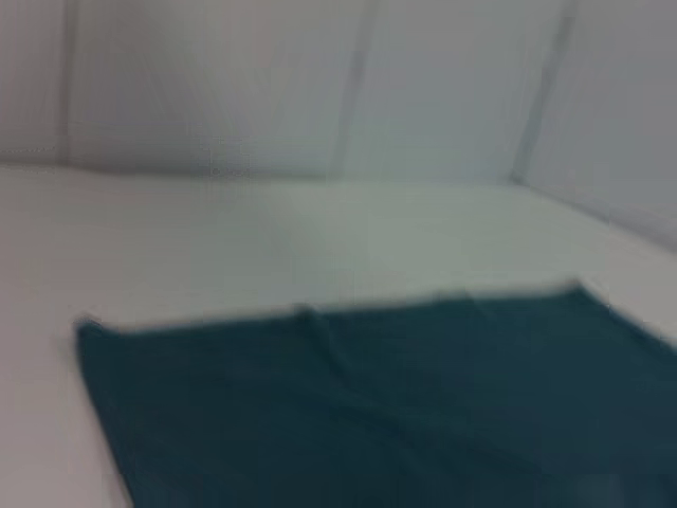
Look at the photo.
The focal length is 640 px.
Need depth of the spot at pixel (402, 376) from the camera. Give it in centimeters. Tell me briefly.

It's 46.2 centimetres away.

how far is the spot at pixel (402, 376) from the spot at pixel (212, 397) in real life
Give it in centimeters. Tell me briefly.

The distance is about 13.8 centimetres.

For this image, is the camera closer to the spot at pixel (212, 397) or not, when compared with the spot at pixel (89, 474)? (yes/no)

No.

